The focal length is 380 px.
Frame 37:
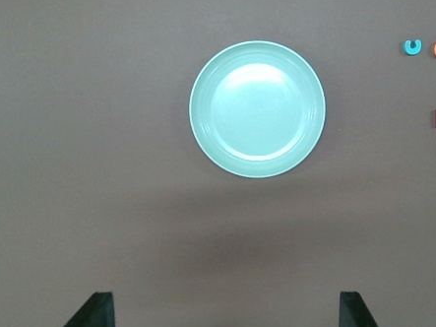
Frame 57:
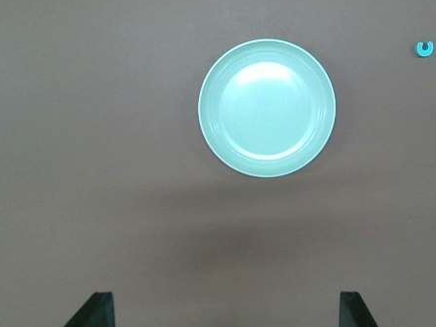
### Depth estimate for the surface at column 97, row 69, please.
It's roughly 0.576 meters from the lens.

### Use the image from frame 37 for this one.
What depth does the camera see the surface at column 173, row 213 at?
Approximately 0.609 meters.

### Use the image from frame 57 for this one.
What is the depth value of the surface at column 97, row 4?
0.560 meters, roughly.

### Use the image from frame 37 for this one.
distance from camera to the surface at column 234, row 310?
I'd say 0.628 meters.

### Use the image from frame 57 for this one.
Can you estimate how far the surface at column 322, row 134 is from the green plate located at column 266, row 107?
It's about 0.092 meters.

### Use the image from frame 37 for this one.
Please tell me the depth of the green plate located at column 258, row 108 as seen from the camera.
It's roughly 0.566 meters from the lens.

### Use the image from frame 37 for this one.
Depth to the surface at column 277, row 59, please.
That's 0.545 meters.

